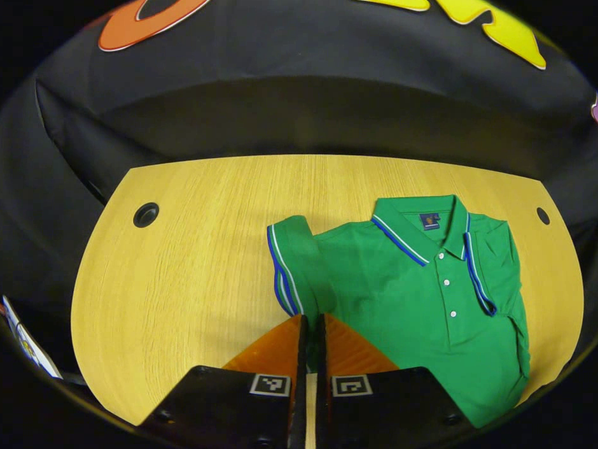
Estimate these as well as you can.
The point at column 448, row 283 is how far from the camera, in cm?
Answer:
About 22.1 cm.
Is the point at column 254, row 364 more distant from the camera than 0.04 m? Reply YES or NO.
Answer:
YES.
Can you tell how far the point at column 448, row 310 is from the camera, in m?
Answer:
About 0.198 m.
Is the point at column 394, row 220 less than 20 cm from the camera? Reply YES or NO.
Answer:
NO.
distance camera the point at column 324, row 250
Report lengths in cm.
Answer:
About 26.7 cm.
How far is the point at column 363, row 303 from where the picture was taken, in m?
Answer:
About 0.221 m.
